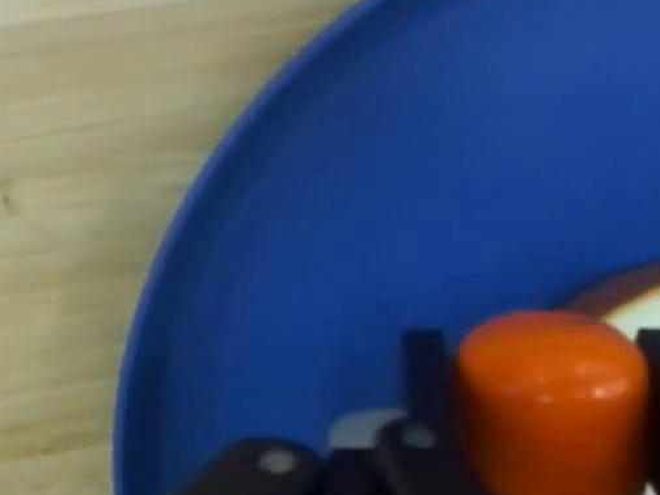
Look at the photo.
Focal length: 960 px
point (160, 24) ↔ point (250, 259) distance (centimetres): 5.3
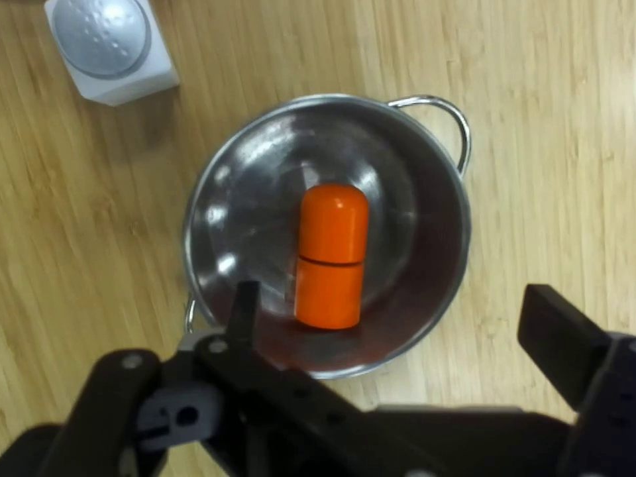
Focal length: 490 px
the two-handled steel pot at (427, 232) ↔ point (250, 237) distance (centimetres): 8.9
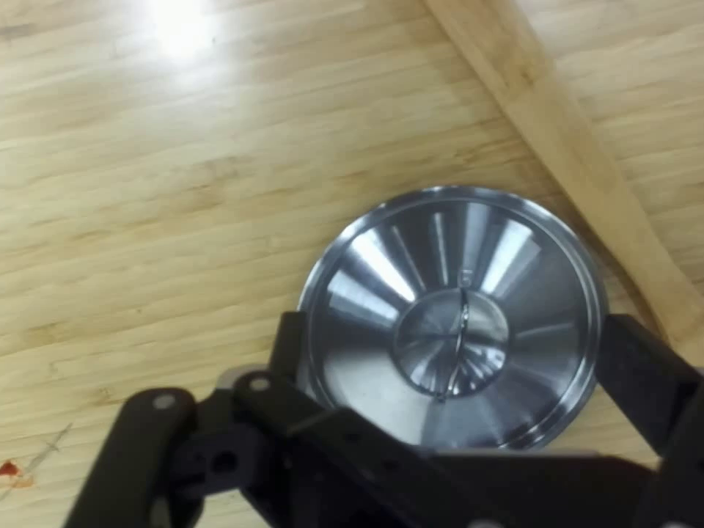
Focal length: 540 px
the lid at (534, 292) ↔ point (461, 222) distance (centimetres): 4.0
